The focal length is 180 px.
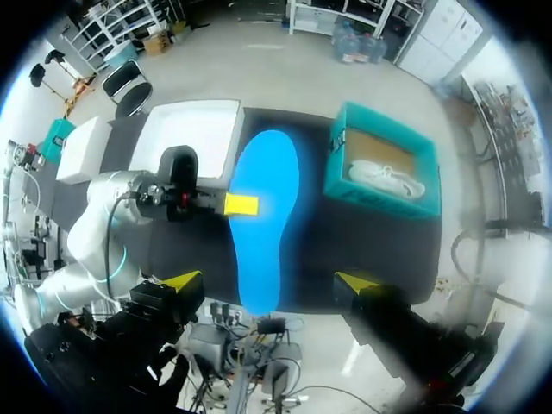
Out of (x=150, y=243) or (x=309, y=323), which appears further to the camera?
(x=309, y=323)

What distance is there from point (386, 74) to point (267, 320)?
121.41 inches

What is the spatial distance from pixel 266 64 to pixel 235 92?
0.571 metres

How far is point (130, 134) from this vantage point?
0.629m

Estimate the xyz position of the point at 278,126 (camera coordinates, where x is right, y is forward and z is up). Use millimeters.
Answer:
(29, 617, 297)

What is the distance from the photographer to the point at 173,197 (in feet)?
0.692

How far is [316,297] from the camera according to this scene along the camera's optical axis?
0.535 m

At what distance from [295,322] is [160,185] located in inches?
51.12

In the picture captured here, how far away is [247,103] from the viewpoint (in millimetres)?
1494

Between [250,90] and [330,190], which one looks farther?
[250,90]

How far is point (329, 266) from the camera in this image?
1.798 feet

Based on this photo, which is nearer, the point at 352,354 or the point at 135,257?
the point at 135,257

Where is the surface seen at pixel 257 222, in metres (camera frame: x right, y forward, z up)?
(-0.016, 0.228, -0.018)

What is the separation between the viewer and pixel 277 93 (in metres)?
1.508

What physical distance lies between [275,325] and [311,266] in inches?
33.63

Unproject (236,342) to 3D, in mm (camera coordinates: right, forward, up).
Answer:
(-241, 1034, -969)

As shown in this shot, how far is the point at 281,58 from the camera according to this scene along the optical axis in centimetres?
159.4

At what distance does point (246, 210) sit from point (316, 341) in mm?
1560

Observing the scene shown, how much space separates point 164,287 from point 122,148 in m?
0.904

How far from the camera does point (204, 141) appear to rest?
23.19 inches

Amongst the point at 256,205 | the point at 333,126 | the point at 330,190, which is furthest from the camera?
the point at 333,126

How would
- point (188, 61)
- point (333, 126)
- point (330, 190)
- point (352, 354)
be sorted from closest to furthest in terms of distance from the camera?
point (330, 190), point (333, 126), point (352, 354), point (188, 61)

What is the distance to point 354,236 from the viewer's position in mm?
560
